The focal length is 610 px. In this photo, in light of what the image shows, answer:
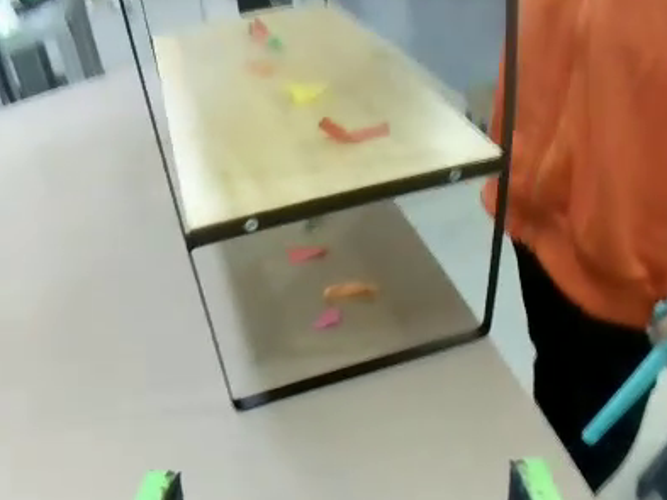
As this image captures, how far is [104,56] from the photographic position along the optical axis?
3.00 meters

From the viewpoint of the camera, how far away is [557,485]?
1.186 ft

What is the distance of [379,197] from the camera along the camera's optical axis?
36.6 cm

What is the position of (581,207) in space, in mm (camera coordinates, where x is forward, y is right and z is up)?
(614, 262, 47)

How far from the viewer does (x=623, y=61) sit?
508mm

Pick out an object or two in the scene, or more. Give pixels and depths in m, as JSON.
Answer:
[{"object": "shelf", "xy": [326, 143], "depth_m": 0.407}]

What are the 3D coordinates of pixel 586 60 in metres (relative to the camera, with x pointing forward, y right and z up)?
(0.547, 0.247, 0.187)

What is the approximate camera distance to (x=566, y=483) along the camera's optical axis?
0.36 m

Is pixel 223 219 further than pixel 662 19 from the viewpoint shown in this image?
No

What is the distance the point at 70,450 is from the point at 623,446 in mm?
815

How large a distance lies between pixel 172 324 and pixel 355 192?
0.789ft

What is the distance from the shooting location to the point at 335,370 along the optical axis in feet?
1.48

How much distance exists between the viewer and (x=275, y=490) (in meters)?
0.38

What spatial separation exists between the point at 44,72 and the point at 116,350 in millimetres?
2286

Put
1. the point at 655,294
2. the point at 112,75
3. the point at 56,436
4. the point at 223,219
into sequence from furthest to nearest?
the point at 112,75, the point at 655,294, the point at 56,436, the point at 223,219

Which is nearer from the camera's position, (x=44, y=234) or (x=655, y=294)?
(x=655, y=294)

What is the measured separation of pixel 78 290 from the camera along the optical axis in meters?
0.57

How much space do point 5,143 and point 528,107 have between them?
772 millimetres
